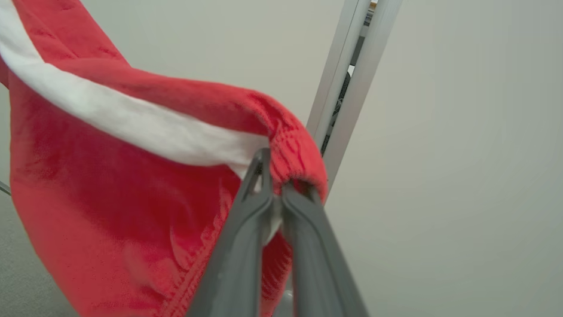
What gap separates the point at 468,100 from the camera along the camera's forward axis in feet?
1.394

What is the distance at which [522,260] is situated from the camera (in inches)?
18.11

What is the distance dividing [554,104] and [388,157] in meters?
0.235

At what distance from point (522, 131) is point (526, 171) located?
6.1cm

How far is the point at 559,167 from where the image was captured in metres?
0.409

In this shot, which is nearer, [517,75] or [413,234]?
[517,75]

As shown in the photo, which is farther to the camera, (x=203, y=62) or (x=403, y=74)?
(x=203, y=62)

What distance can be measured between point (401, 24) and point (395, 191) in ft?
0.870

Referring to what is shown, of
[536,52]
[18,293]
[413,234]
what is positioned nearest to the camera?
[18,293]

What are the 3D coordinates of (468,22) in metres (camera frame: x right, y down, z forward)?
(0.266, -0.193, 0.399)

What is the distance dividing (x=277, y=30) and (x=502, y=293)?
57.6 centimetres

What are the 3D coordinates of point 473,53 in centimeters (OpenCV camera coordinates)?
(27.5, -15.1, 40.7)

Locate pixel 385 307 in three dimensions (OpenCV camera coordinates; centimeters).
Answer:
(19.2, 27.6, 55.7)

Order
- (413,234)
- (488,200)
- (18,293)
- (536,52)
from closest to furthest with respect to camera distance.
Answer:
(18,293) < (536,52) < (488,200) < (413,234)

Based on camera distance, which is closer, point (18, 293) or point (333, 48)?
point (18, 293)

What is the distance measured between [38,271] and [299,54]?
0.487m

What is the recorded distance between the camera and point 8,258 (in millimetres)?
381

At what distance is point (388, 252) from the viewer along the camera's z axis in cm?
52.7

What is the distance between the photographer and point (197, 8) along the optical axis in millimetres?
514

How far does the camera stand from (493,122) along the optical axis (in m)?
0.422

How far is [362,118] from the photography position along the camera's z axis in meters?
0.481

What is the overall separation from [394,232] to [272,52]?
0.377 meters

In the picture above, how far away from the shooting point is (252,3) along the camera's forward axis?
19.00 inches
